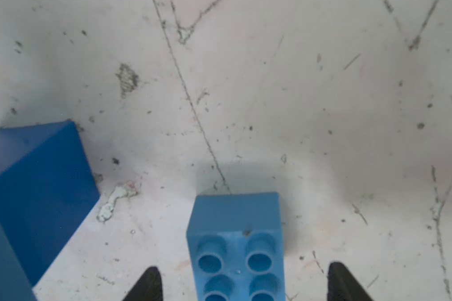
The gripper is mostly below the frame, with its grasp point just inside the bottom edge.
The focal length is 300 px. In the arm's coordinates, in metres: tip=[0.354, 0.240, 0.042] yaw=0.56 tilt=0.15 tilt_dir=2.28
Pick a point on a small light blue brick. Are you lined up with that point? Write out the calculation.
Small light blue brick: pixel (234, 237)
Spot straight below the gripper: (243, 269)
Offset right in the picture ≈ -0.003 m
Offset up in the picture ≈ 0.010 m
Picture right, in the arm's axes = (cos(yaw), sin(yaw)) = (cos(0.56), sin(0.56)) = (0.847, 0.531)
Picture up, in the arm's axes = (-sin(yaw), cos(yaw)) = (-0.531, 0.847)
Move = offset right × picture right + offset up × picture up = -0.003 × (0.847, 0.531) + 0.010 × (-0.531, 0.847) = (-0.008, 0.007) m
Target = tip + move = (0.354, 0.240) + (-0.008, 0.007) = (0.346, 0.247) m
Distance to move = √((-0.008)² + 0.007²) = 0.011 m
Lined up (within 0.02 m)? 0.011 < 0.02, so yes
